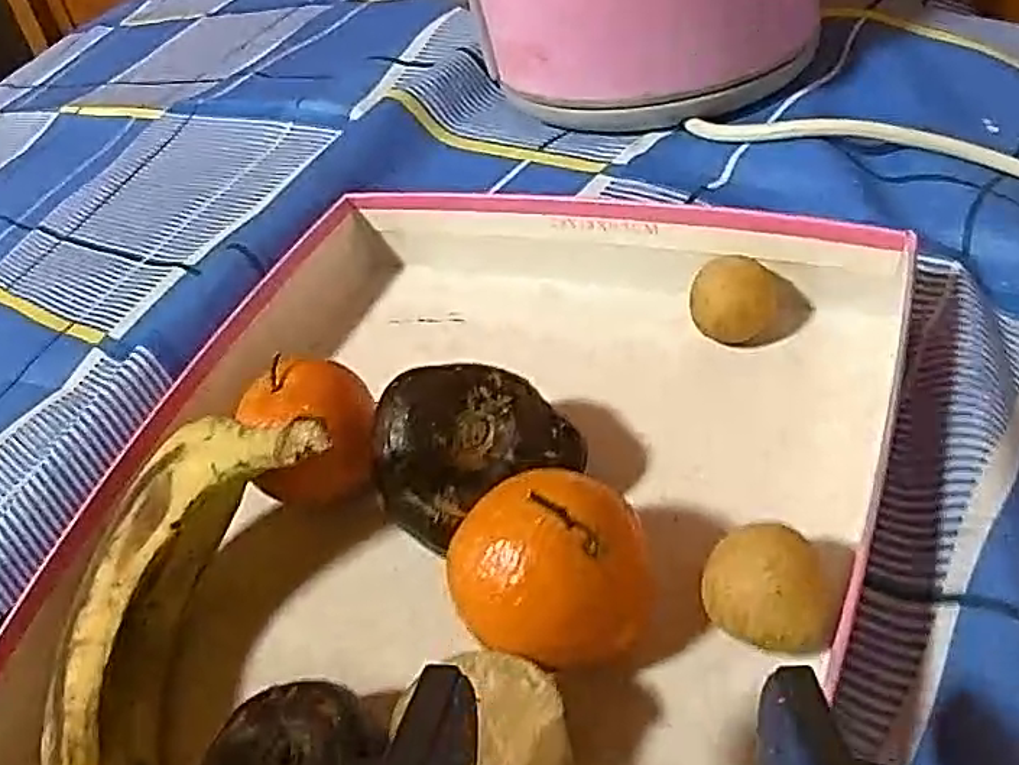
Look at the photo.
viewer distance to the tangerine near (549, 561):
165 millimeters
gripper opening for the tangerine near (549, 561):
40 millimeters
